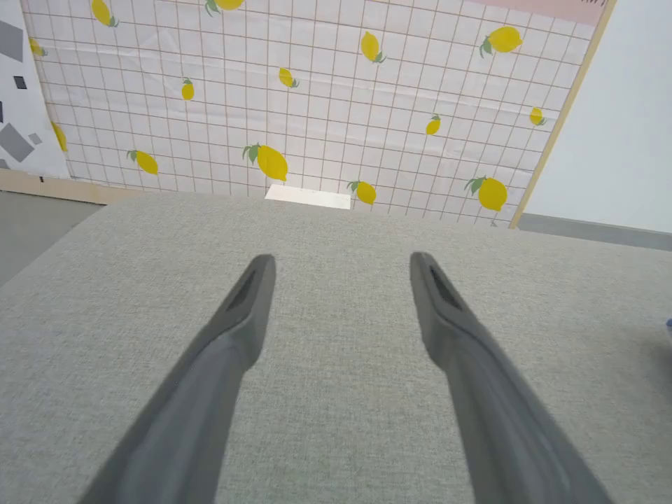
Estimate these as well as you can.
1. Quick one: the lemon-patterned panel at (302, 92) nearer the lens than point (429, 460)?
No.
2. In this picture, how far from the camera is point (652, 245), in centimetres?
120.8 cm.
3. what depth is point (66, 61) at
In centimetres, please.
76.3 cm.
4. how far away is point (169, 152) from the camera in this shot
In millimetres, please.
899 mm.
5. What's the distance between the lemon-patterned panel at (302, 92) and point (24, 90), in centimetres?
70.5 cm.
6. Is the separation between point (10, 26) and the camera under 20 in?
No.
